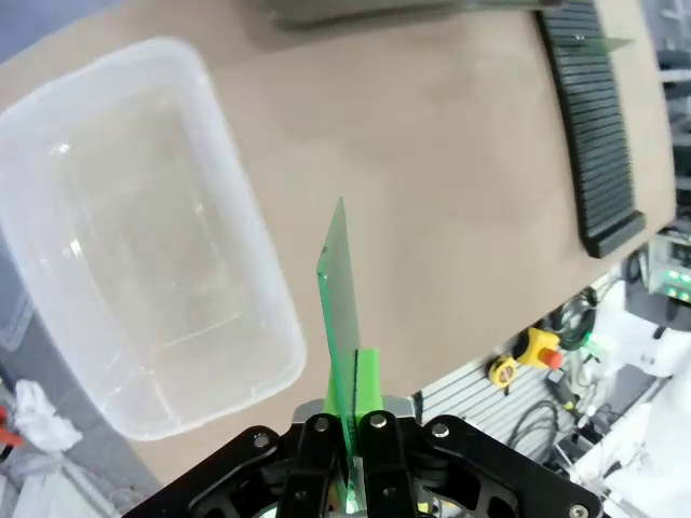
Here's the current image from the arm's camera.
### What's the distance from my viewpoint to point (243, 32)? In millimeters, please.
360

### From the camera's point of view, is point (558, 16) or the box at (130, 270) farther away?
point (558, 16)

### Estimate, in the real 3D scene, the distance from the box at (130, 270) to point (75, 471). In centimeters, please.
171.5

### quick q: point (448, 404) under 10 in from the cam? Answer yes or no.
no

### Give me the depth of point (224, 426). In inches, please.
17.8

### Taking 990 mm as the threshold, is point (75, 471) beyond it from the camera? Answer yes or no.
yes

